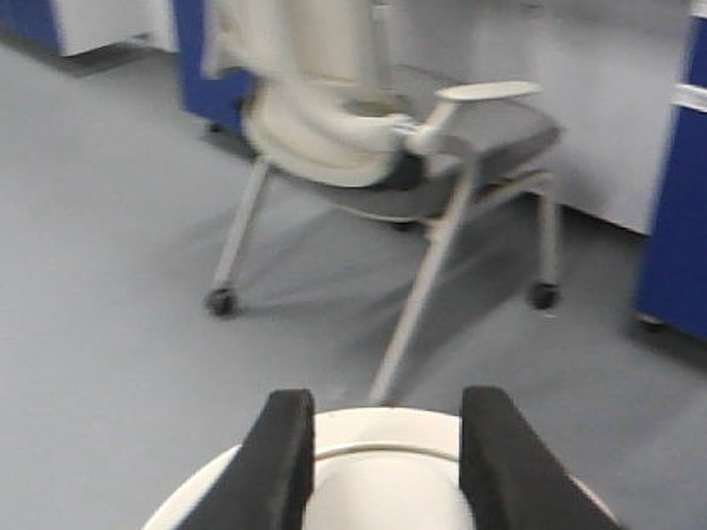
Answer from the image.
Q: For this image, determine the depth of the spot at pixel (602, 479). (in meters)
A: around 1.4m
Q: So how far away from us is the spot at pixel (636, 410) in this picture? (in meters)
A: around 1.5m
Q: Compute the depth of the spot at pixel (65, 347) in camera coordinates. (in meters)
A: around 1.7m
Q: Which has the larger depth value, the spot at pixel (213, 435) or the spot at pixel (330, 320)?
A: the spot at pixel (330, 320)
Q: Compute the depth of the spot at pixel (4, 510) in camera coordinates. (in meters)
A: around 1.4m
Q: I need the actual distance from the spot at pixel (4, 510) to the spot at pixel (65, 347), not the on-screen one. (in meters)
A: around 0.4m
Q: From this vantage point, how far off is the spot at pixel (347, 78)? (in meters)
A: around 1.2m
